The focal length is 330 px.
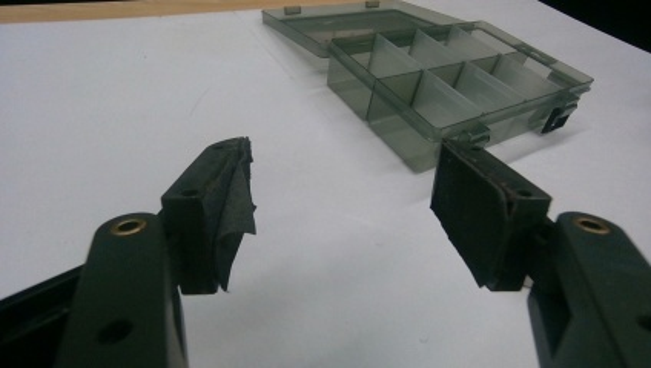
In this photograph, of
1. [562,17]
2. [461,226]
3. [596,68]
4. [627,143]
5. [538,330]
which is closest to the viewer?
[538,330]

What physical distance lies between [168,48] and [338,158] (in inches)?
8.02

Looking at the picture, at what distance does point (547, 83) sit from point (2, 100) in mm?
412

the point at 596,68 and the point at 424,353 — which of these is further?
the point at 596,68

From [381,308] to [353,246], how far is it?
0.123 ft

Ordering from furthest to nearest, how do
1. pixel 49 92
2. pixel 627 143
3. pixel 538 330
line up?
1. pixel 627 143
2. pixel 49 92
3. pixel 538 330

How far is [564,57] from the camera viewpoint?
0.429 meters

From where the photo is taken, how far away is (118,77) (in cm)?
26.8

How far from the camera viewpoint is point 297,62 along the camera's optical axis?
0.325 m

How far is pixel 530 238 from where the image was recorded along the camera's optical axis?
7.8 centimetres

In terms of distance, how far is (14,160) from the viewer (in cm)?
19.7

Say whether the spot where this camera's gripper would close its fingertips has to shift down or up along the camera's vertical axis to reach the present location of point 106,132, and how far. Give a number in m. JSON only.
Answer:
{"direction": "up", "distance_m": 0.030}

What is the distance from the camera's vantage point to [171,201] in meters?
0.073

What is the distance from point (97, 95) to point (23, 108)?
0.044m

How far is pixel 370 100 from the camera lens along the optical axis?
0.821 feet

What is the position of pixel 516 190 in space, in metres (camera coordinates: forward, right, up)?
(0.078, 0.045, -0.001)

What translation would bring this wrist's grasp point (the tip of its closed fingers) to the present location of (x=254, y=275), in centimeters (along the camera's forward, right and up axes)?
(6.1, -4.1, -5.1)

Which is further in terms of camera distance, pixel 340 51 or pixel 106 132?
pixel 340 51

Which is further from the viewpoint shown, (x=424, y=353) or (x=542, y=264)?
(x=424, y=353)

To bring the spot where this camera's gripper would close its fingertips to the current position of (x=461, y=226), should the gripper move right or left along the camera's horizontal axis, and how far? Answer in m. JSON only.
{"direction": "right", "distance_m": 0.034}

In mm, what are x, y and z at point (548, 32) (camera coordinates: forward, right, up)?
(488, 329, 224)

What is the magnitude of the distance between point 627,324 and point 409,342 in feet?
0.395

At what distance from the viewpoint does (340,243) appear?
189mm

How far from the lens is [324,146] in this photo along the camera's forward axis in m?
0.244

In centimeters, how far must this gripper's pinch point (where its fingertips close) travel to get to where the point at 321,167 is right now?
12.2

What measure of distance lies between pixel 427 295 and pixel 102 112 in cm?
24.8

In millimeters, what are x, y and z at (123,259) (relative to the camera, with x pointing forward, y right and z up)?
(62, -38, -14)
